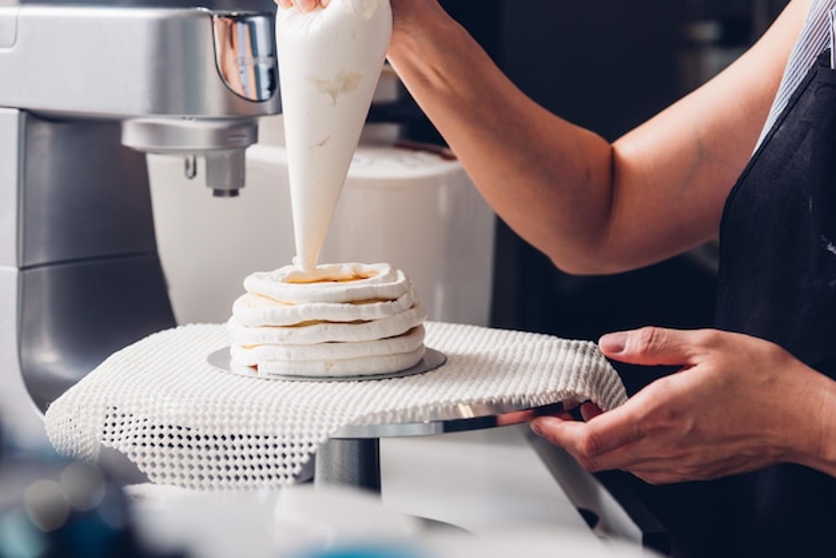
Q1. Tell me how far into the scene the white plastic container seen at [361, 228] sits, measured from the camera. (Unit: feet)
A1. 5.4 ft.

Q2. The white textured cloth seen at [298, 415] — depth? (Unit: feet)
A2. 3.2 ft.

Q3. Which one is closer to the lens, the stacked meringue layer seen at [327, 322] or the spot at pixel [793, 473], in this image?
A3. The stacked meringue layer seen at [327, 322].

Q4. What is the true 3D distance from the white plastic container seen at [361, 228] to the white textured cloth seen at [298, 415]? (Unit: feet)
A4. 2.1 ft.

